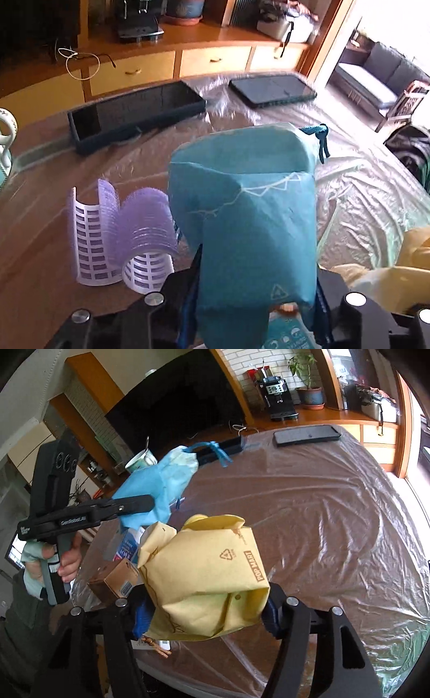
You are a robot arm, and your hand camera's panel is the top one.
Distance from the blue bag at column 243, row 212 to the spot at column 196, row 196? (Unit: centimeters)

2.6 centimeters

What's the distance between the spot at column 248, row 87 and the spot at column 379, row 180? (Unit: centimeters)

22.8 centimeters

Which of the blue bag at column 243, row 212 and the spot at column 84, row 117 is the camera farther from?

The spot at column 84, row 117

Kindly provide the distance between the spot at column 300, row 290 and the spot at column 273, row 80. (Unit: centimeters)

37.7 centimeters

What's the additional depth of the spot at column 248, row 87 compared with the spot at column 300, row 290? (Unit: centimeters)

28.5 centimeters

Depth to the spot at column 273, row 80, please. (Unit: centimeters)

38.7 centimeters

